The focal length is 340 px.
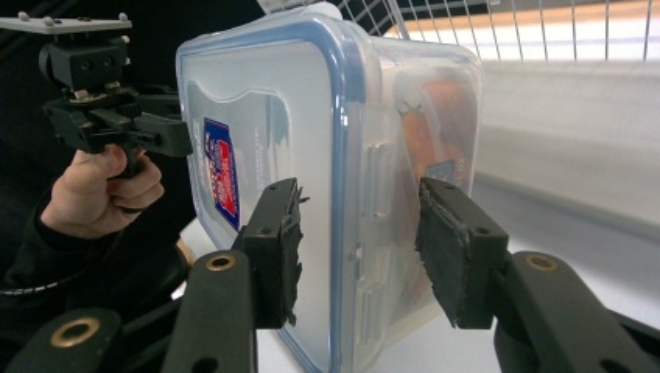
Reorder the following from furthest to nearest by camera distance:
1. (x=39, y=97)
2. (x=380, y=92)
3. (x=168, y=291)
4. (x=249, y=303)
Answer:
1. (x=39, y=97)
2. (x=168, y=291)
3. (x=380, y=92)
4. (x=249, y=303)

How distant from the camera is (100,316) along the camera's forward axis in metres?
0.06

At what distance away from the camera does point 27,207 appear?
0.97 metres

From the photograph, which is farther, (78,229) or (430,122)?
(78,229)

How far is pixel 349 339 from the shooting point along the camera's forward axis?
0.10m

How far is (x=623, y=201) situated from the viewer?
221mm

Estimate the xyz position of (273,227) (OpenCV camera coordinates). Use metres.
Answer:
(-0.012, 0.009, 0.076)

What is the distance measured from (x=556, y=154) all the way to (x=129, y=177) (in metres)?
0.35

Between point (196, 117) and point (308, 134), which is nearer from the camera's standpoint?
point (308, 134)

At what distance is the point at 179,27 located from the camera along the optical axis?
3.546ft

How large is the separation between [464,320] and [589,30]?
15.97 inches

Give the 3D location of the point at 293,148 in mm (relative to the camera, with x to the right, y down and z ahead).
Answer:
(-13, -14, 125)

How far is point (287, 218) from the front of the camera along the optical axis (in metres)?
0.08

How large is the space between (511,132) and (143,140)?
302 millimetres

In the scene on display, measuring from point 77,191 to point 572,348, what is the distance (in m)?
0.33

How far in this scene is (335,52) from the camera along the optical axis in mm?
86

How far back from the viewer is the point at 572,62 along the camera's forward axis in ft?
1.05

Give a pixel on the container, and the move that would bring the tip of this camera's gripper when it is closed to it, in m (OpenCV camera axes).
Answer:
(271,101), offset (-0.032, -0.043, 0.026)
